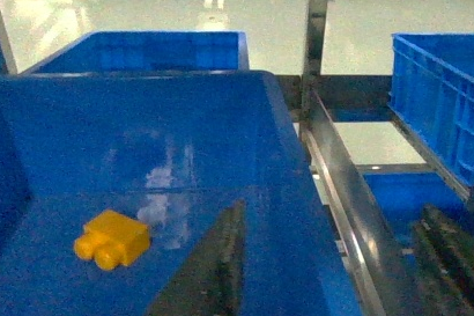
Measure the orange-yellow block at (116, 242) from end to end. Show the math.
Actual size ~ 7.1 cm
Edge pixels: (83, 226), (140, 255)
Apparent size = sqrt((140 - 83)**2 + (255 - 226)**2) = 64 px
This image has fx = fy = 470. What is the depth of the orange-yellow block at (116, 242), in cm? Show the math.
Depth = focal length * actual size / apparent size = 470 * 7.1 / 64 = 52.1 cm
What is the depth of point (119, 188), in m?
0.625
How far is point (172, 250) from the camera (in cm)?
52.6
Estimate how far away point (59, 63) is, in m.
0.765
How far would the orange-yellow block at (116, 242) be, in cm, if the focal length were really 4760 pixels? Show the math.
Depth = focal length * actual size / apparent size = 4760 * 7.1 / 64 = 528.1 cm
